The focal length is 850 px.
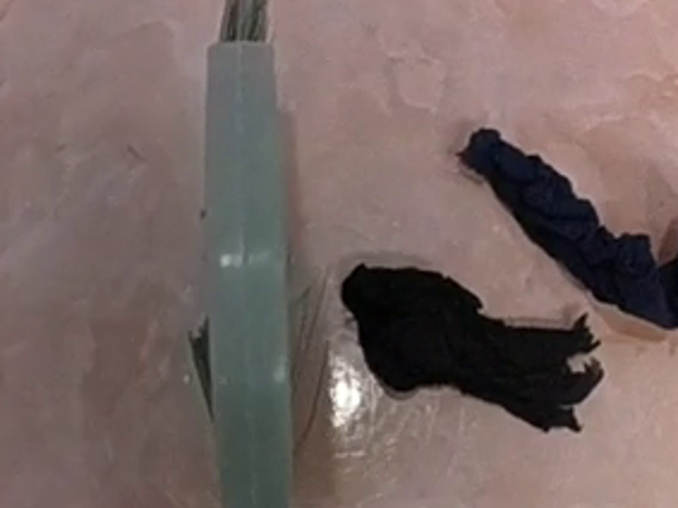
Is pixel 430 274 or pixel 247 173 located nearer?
pixel 247 173

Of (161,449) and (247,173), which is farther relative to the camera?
(161,449)

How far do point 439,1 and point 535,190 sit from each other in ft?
0.220

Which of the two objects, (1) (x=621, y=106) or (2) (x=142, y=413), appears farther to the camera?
(1) (x=621, y=106)

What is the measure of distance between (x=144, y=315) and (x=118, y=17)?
9.4 cm

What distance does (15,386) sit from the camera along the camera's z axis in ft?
0.700

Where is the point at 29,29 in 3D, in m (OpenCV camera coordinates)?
(-0.094, -0.071, 0.246)

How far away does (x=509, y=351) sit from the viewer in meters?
0.210

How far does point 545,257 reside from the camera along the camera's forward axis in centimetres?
22.1

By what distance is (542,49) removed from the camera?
0.238 m

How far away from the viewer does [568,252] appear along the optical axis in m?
0.217

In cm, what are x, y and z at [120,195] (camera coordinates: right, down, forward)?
(-6.0, -1.7, 22.8)

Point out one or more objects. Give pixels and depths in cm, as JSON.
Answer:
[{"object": "pale green brush", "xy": [250, 355], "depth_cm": 10.0}, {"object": "dark blue scrap", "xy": [597, 236], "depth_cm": 21.4}, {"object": "black scrap", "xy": [465, 343], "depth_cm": 21.1}]

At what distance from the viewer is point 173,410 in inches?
8.30

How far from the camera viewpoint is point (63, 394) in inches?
8.37

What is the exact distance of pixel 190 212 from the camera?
226 millimetres

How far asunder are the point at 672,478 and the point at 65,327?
0.165 metres

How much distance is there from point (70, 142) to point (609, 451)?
170mm
